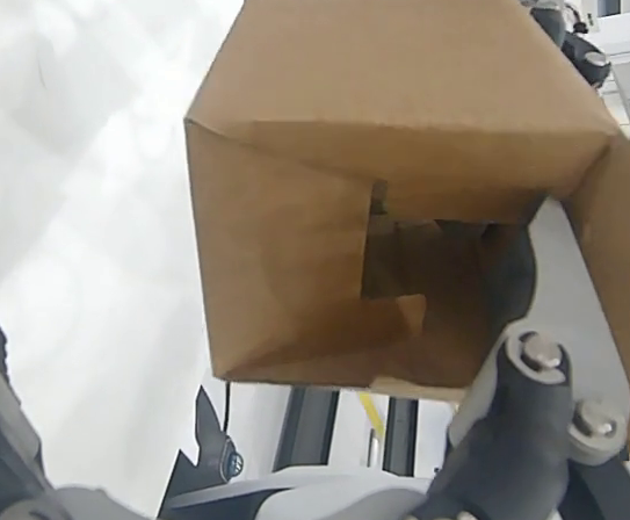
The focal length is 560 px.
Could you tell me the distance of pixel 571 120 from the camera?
11.0 cm

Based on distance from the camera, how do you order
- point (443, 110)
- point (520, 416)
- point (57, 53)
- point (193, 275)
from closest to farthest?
point (520, 416) → point (443, 110) → point (57, 53) → point (193, 275)

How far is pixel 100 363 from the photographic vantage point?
374mm

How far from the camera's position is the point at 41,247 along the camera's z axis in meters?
0.316

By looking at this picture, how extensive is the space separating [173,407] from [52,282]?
0.587 feet

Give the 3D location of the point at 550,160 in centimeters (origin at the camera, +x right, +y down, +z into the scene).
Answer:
(4.6, -2.0, 11.4)

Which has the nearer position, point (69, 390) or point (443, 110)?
point (443, 110)

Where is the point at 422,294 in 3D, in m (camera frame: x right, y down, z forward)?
(0.027, 0.008, 0.150)

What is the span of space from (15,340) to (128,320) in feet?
0.357

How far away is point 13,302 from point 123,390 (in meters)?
0.126

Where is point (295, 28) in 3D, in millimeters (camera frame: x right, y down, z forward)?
(-4, -58, 135)

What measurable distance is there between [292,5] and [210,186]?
0.211 feet

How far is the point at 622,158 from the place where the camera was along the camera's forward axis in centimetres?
10.9

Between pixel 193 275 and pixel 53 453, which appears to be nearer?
pixel 53 453

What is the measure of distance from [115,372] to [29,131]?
0.581ft

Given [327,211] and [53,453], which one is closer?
[327,211]

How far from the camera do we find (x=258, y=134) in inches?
4.17

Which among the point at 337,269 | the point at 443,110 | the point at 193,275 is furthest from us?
the point at 193,275

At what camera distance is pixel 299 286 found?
13.5cm

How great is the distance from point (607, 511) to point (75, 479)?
1.121 ft

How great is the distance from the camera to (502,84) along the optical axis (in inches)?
4.67

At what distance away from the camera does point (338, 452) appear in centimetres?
259.9

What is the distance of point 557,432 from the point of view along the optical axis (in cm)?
8.3
